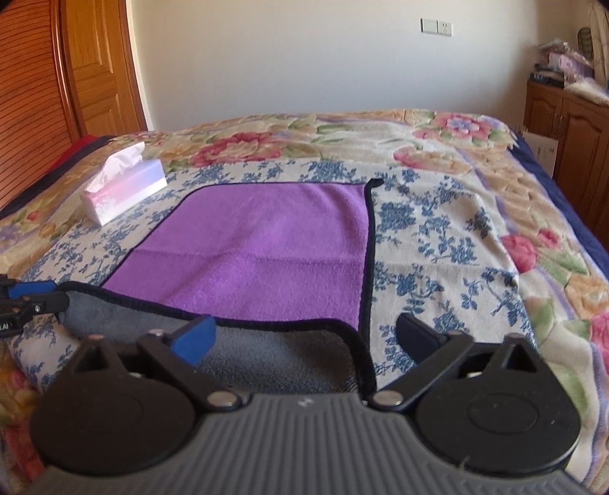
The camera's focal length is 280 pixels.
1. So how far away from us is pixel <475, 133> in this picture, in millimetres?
584 millimeters
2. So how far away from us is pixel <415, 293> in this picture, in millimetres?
208 millimeters
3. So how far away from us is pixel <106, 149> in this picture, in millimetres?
690 millimeters
